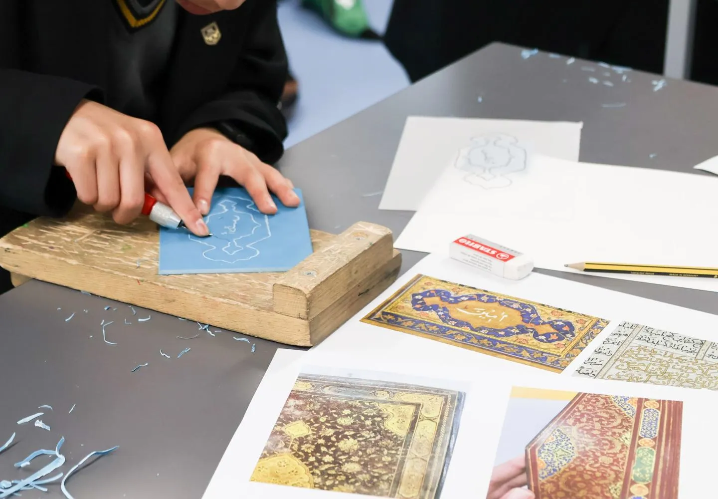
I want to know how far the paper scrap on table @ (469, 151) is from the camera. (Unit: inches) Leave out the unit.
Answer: 44.0
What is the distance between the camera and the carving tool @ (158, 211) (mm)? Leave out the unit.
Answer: 945
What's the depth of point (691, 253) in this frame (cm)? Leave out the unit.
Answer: 93.2
